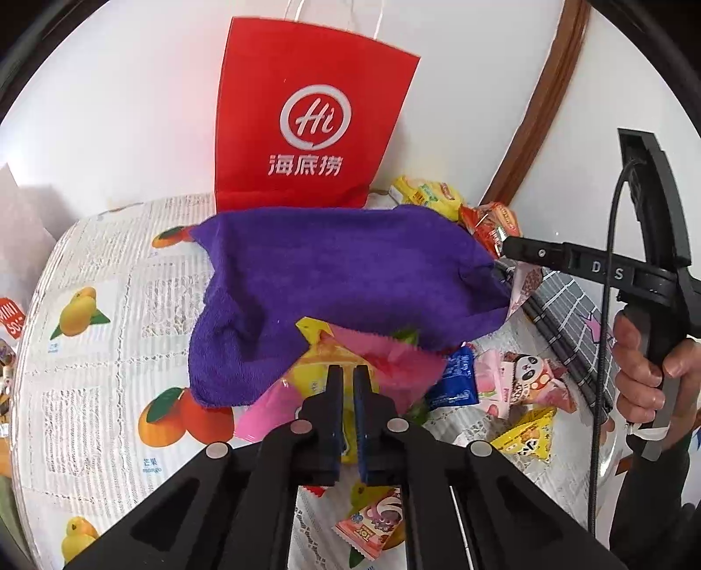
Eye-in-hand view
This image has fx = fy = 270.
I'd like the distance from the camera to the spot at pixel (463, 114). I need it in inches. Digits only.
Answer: 16.8
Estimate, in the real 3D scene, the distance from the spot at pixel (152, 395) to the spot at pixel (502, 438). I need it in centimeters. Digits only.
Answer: 29.8
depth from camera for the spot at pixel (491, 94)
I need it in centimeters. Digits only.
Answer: 39.2
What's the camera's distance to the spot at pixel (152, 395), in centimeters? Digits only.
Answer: 16.6
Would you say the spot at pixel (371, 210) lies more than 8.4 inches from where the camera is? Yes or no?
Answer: yes
